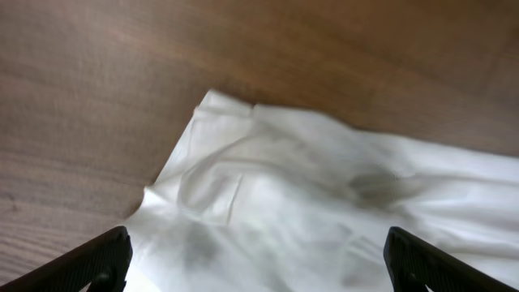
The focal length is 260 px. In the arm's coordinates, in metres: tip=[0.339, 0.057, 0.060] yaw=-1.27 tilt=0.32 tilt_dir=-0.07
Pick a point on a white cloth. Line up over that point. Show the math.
White cloth: at (278, 197)
Where the gripper would land: (245, 182)
Gap right in the image ≈ 0.021 m
Gap up in the image ≈ -0.011 m
Image right, in the arm's axes = (cos(yaw), sin(yaw)) = (cos(-1.27), sin(-1.27)) = (0.296, -0.955)
Image up, in the arm's axes = (-sin(yaw), cos(yaw)) = (0.955, 0.296)
Move = gap right * image right + gap up * image up = 0.021 * (0.296, -0.955) + (-0.011) * (0.955, 0.296) = (-0.004, -0.023) m
Target = tip + move = (0.339, 0.057) + (-0.004, -0.023) = (0.335, 0.034) m
Distance to move = sqrt((-0.004)^2 + (-0.023)^2) = 0.023 m
Lined up before moving (within 0.02 m)? 0.023 >= 0.02, so no
